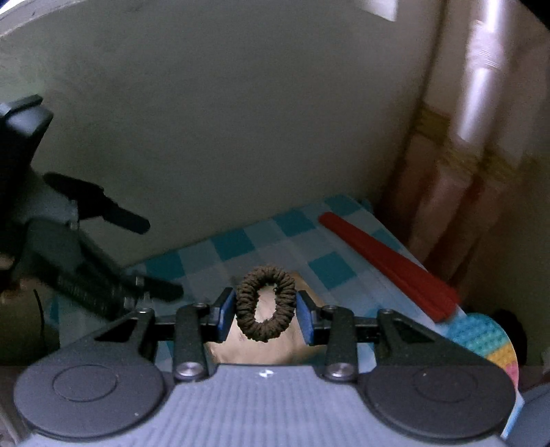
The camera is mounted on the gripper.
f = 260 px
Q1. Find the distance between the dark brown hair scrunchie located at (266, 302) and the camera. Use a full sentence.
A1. Looking through the camera, the dark brown hair scrunchie located at (266, 302) is about 262mm away.

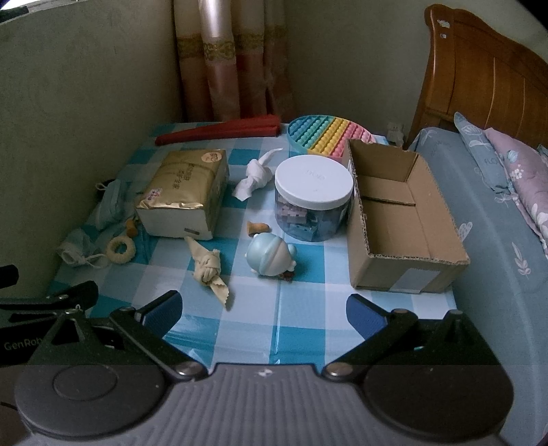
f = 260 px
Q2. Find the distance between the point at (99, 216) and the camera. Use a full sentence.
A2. Looking through the camera, the point at (99, 216) is about 329mm away.

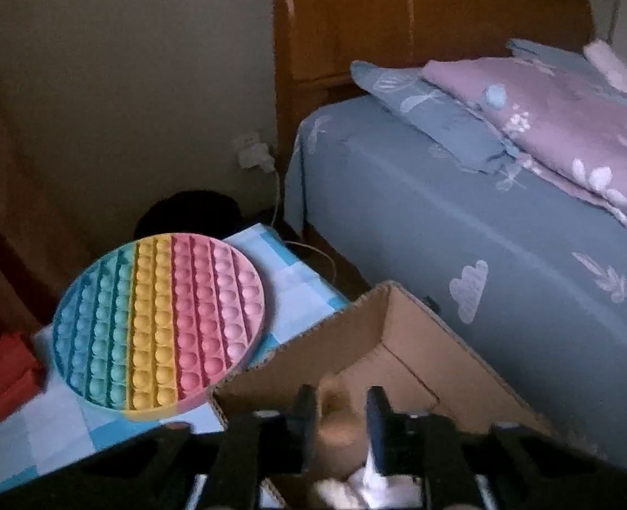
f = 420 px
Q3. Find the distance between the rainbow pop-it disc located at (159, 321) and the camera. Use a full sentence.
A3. Looking through the camera, the rainbow pop-it disc located at (159, 321) is about 316mm away.

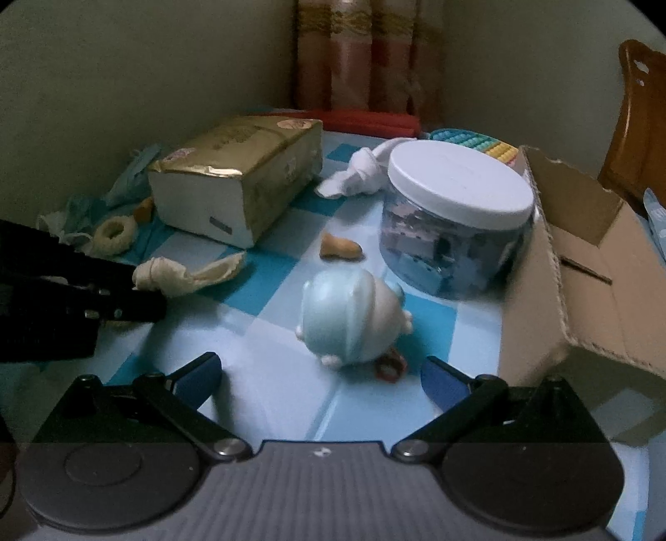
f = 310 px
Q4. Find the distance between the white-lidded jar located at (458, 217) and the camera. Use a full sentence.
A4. Looking through the camera, the white-lidded jar located at (458, 217) is about 145mm away.

